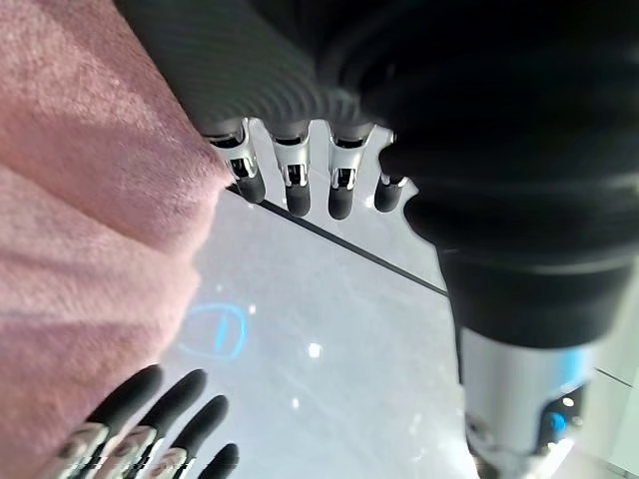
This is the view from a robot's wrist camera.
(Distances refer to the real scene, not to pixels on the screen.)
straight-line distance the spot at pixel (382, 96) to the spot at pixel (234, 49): 3.3 cm
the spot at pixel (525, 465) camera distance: 8.3 cm
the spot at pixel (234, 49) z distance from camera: 6.6 cm
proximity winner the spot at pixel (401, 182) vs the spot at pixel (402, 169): the spot at pixel (402, 169)
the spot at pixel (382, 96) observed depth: 6.2 cm
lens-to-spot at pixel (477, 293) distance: 6.7 cm
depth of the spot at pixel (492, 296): 6.4 cm
